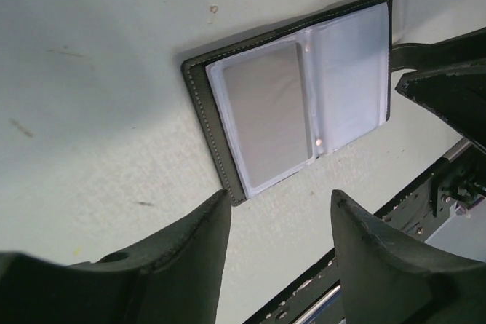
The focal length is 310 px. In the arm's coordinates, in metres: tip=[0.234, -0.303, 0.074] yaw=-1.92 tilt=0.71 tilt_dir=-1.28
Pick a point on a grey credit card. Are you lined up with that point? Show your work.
Grey credit card: pixel (266, 114)
Spot straight below the gripper: (225, 150)
Offset right in the image ≈ 0.030 m
Offset up in the image ≈ 0.018 m
Image right, in the arm's axes = (cos(yaw), sin(yaw)) = (cos(-1.92), sin(-1.92)) = (-0.342, -0.940)
Image up, in the arm's axes = (-sin(yaw), cos(yaw)) = (0.940, -0.342)
Move = offset right × image right + offset up × image up = 0.030 × (-0.342, -0.940) + 0.018 × (0.940, -0.342) = (0.007, -0.034) m
Target = tip + move = (0.234, -0.303) + (0.007, -0.034) = (0.241, -0.337) m
Distance to move = √(0.007² + (-0.034)²) = 0.035 m
Lined up (within 0.02 m)? 0.035 ≥ 0.02, so no
